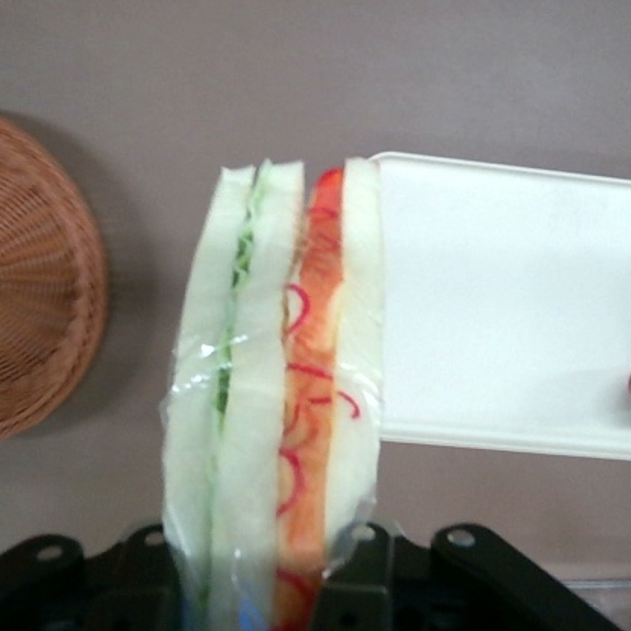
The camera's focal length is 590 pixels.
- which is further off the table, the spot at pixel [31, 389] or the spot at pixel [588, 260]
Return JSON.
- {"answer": "spot at pixel [31, 389]"}
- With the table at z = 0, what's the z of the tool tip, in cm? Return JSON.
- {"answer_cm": 37.9}
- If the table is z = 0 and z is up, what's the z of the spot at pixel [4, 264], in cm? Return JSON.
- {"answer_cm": 1.5}
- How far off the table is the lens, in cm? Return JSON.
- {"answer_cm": 52.9}
